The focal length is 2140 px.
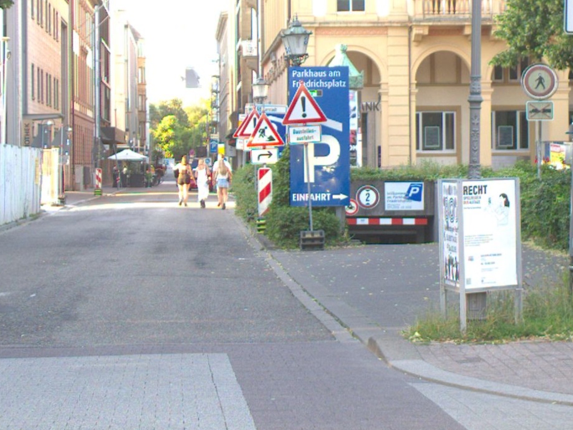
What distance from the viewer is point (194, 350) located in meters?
17.3

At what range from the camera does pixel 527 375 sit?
14830mm

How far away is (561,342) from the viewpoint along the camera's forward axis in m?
16.7

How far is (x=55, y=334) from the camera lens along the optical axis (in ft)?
63.6

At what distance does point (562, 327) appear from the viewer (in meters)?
17.1

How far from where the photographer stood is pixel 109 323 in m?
20.8

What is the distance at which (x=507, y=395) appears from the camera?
13.8m

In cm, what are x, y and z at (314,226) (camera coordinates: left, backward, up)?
(-51, -3917, -22)

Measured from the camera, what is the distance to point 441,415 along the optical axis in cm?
1251

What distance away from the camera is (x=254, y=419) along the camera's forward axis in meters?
12.3
